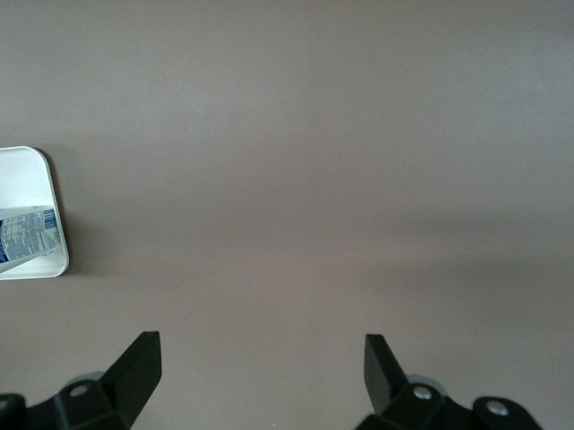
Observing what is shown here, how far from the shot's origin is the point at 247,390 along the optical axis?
23.84 inches

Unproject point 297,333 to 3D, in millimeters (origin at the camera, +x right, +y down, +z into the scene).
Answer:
(13, 195, 576)

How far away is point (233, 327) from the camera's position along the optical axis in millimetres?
584

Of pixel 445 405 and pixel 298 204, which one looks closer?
pixel 445 405

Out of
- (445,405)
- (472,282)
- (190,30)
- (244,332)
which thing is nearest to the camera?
(445,405)

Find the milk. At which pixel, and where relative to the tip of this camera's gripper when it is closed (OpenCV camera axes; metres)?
(27, 233), offset (-0.386, -0.034, 0.356)

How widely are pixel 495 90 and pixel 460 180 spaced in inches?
5.12

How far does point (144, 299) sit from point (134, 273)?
0.048 m

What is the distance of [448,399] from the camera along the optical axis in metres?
0.106

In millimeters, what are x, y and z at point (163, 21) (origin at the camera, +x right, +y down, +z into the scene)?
(-183, -284, 500)

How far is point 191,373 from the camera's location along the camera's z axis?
0.610 m

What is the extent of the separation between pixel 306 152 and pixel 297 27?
0.175 metres

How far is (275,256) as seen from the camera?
1.814 ft

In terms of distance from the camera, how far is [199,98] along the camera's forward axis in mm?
516

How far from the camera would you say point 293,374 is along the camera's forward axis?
59.1 centimetres

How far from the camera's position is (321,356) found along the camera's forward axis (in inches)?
22.83

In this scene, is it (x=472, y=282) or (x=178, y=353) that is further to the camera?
(x=178, y=353)

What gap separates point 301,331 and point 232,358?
0.132 meters
